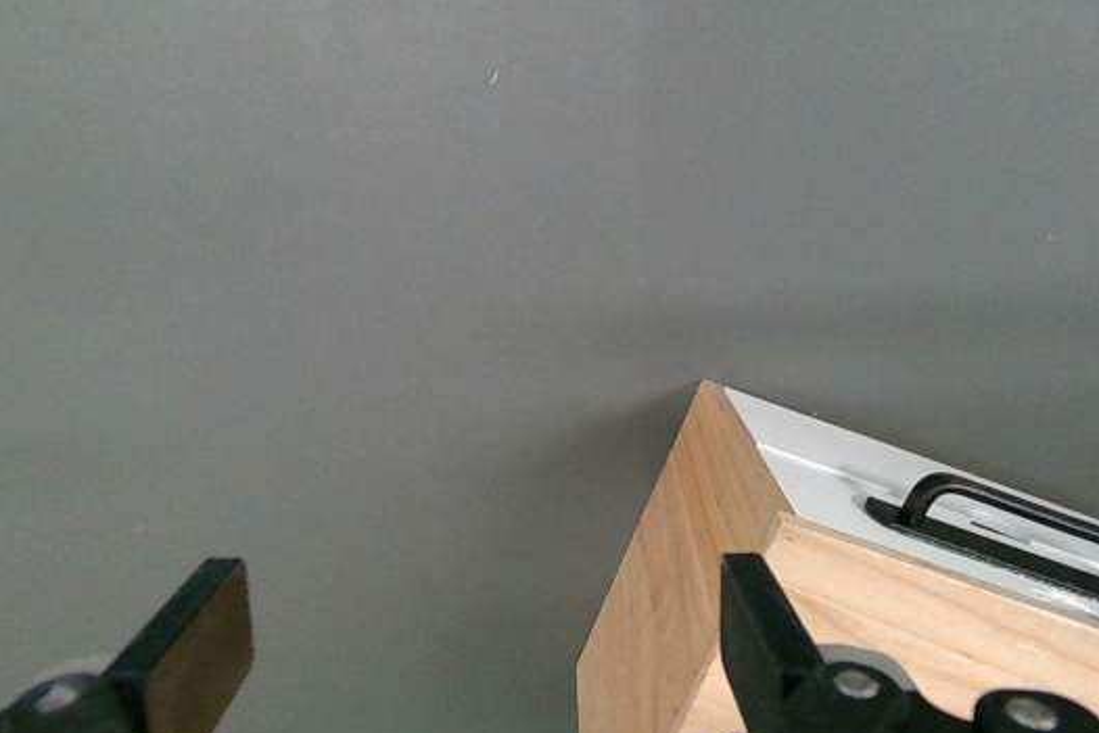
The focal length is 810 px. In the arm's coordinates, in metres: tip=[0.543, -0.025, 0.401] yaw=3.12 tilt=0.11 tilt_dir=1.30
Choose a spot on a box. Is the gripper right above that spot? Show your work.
Box: at (669, 650)
Going straight down, the gripper lands at: (540, 276)
Offset right in the picture ≈ 0.074 m
Offset up in the picture ≈ -0.192 m
Picture right, in the arm's axes = (cos(yaw), sin(yaw)) = (cos(3.12), sin(3.12)) = (-1.000, 0.022)
Picture up, in the arm's axes = (-sin(yaw), cos(yaw)) = (-0.022, -1.000)
Move = offset right · picture right + offset up · picture up = 0.074 · (-1.000, 0.022) + (-0.192) · (-0.022, -1.000) = (-0.070, 0.194) m
New position = tip + move = (0.543, -0.025) + (-0.070, 0.194) = (0.473, 0.169) m
Length of the move = √((-0.070)² + 0.194²) = 0.206 m
Lined up (within 0.02 m)? 0.206 ≥ 0.02, so no
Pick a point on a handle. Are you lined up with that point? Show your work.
Handle: at (1039, 512)
Going straight down, the gripper lands at: (540, 276)
Offset right in the picture ≈ 0.271 m
Offset up in the picture ≈ -0.107 m
Picture right, in the arm's axes = (cos(yaw), sin(yaw)) = (cos(3.12), sin(3.12)) = (-1.000, 0.022)
Picture up, in the arm's axes = (-sin(yaw), cos(yaw)) = (-0.022, -1.000)
Move = offset right · picture right + offset up · picture up = 0.271 · (-1.000, 0.022) + (-0.107) · (-0.022, -1.000) = (-0.269, 0.113) m
New position = tip + move = (0.543, -0.025) + (-0.269, 0.113) = (0.274, 0.088) m
Length of the move = √((-0.269)² + 0.113²) = 0.292 m
Lined up (within 0.02 m)? 0.292 ≥ 0.02, so no
